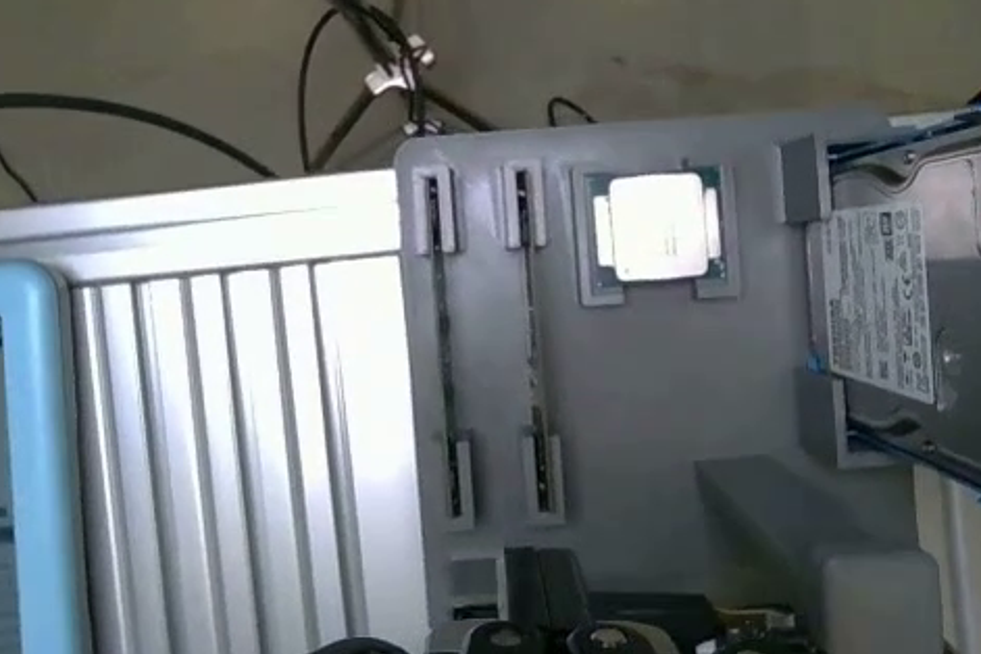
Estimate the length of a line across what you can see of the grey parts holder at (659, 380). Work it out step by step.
True size ≈ 16.5 cm
Edge pixels: (413, 381), (808, 354)
Apparent size = √((808 − 413)² + (381 − 354)²) = 396 px
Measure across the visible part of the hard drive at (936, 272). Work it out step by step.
True size ≈ 10.0 cm
Edge pixels: (928, 137), (948, 470)
Apparent size = √((948 − 928)² + (470 − 137)²) = 334 px
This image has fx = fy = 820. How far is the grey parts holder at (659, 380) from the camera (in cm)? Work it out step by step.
Distance = focal length × true size / apparent size = 820 × 16.5 / 396 = 34.2 cm
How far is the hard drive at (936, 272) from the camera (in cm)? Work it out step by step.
Distance = focal length × true size / apparent size = 820 × 10.0 / 334 = 24.6 cm
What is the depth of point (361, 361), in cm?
35.4
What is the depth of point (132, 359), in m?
0.356
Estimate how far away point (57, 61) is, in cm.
119.3
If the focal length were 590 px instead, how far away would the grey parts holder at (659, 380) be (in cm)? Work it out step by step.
Distance = focal length × true size / apparent size = 590 × 16.5 / 396 = 24.6 cm
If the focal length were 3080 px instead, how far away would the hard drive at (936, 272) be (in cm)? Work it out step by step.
Distance = focal length × true size / apparent size = 3080 × 10.0 / 334 = 92.2 cm
